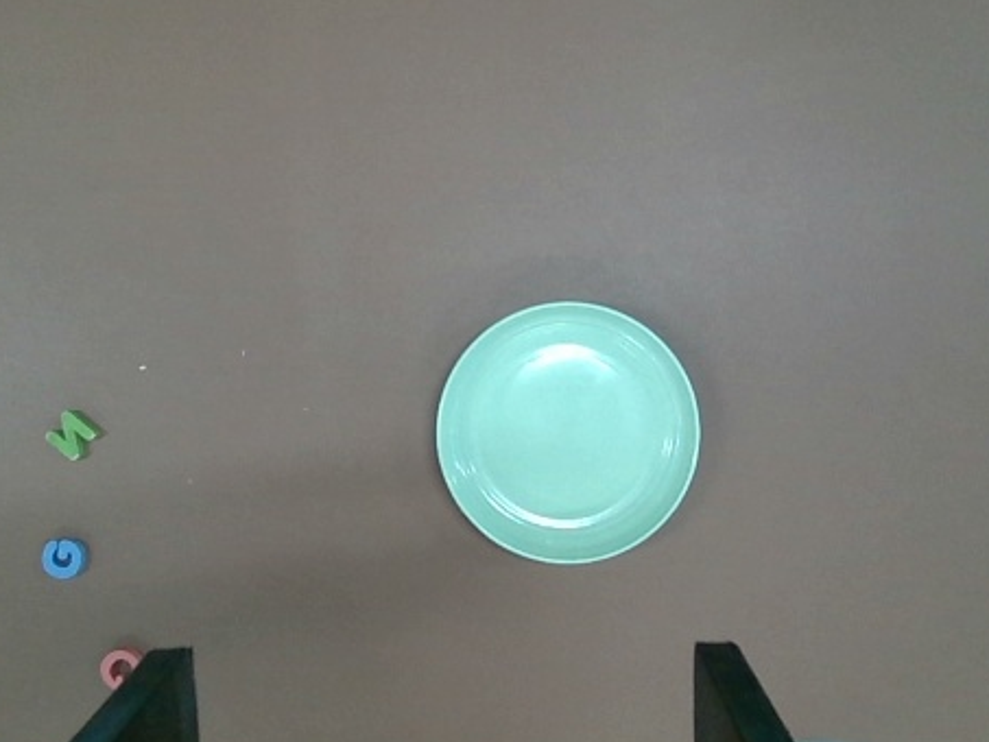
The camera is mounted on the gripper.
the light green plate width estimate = 0.201 m
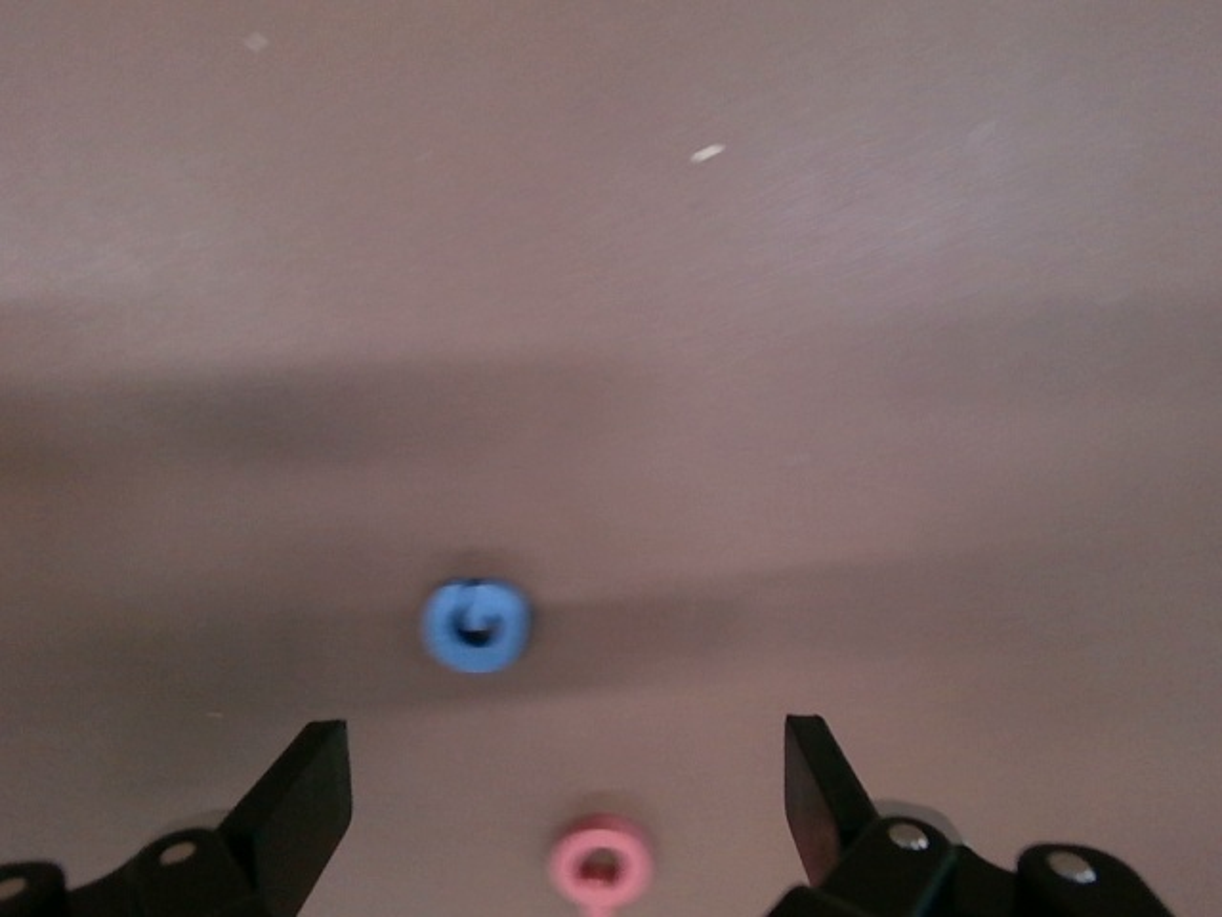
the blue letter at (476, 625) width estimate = 0.034 m
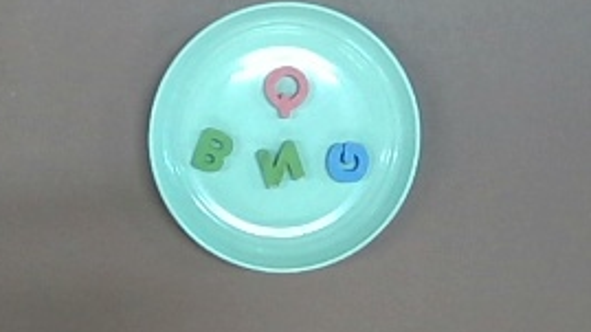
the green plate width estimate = 0.201 m
